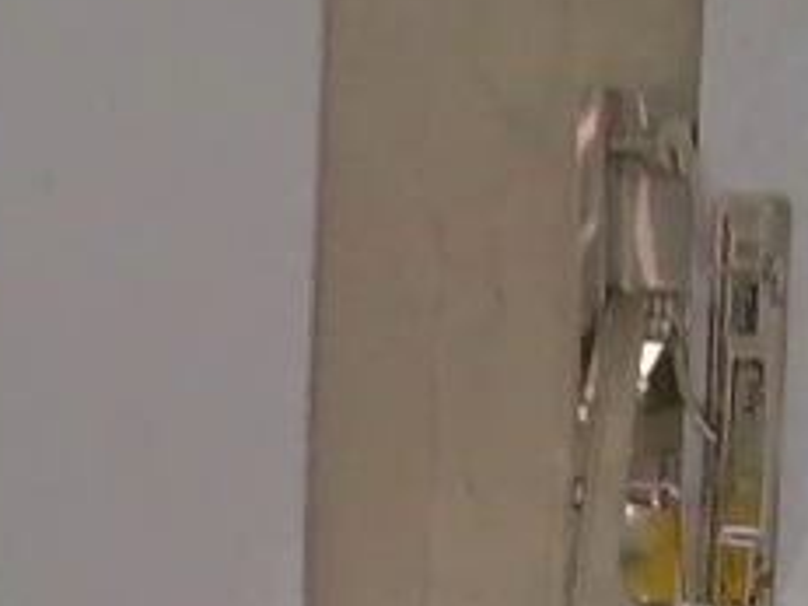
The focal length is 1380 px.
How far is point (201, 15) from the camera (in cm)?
21.9
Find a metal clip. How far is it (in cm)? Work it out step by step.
Pixel: (676, 397)
Opposite edges: (580, 422), (779, 426)
Size in the image = sqrt((779 - 580)^2 + (426 - 422)^2) = 199 px
Actual size: about 2.9 cm
Distance from the camera = focal length * actual size / size in the image = 1380 * 2.9 / 199 = 20.1 cm
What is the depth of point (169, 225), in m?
0.222
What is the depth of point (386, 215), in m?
0.214
